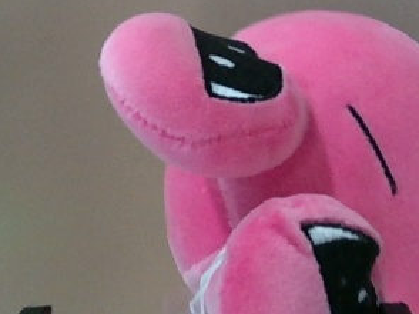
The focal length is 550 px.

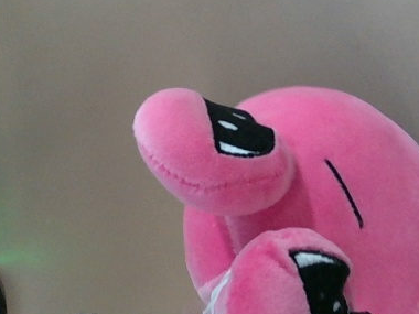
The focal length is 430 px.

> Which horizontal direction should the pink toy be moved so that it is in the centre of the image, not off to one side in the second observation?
left
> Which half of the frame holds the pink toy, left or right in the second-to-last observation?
right
